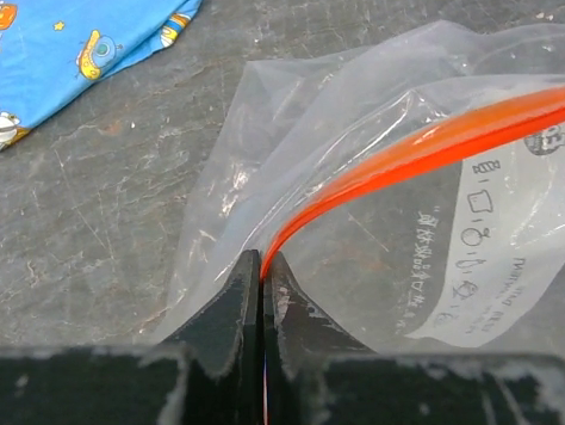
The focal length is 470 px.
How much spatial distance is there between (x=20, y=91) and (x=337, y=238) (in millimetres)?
329

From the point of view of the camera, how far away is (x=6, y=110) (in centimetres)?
41.5

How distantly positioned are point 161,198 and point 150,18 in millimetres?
174

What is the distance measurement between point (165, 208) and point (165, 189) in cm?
1.7

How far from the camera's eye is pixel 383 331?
0.315 metres

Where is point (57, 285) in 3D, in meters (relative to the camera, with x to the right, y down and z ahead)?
(-0.180, 0.059, 0.368)

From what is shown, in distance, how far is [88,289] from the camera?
363 millimetres

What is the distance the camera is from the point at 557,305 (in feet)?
0.995

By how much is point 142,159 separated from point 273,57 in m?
0.144

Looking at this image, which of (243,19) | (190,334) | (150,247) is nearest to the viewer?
(190,334)

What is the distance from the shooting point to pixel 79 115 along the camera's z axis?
42.1cm

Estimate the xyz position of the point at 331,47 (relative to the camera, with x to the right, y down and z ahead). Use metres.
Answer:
(0.042, -0.142, 0.397)

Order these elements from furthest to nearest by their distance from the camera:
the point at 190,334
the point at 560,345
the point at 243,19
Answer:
1. the point at 243,19
2. the point at 560,345
3. the point at 190,334

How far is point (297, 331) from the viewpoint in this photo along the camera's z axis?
0.284 feet

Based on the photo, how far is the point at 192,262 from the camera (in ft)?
1.167

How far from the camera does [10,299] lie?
37.2cm

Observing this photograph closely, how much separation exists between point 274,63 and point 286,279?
1.040 feet

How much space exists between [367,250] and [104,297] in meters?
0.204

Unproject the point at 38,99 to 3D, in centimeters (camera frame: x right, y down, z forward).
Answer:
(-22.6, -10.4, 42.0)

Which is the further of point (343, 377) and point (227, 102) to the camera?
point (227, 102)

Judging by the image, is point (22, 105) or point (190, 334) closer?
point (190, 334)

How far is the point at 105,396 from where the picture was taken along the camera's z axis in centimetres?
3.1

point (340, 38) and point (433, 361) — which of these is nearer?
point (433, 361)
